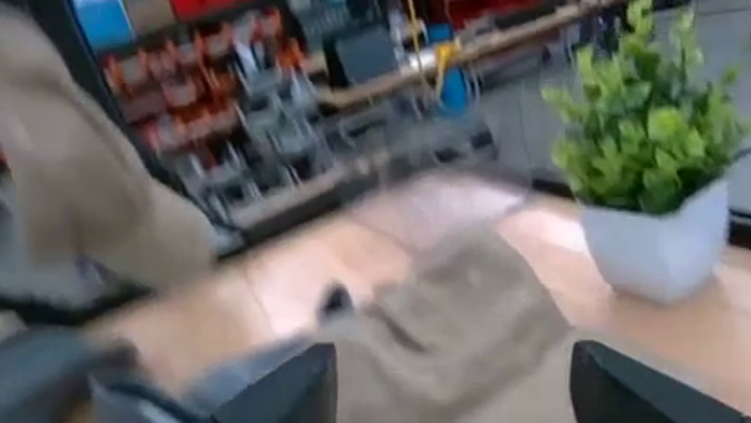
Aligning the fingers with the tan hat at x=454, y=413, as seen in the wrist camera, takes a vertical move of eleven centimetres down.
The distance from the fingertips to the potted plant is twenty-five centimetres.
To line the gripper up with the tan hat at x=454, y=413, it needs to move two centimetres to the right.
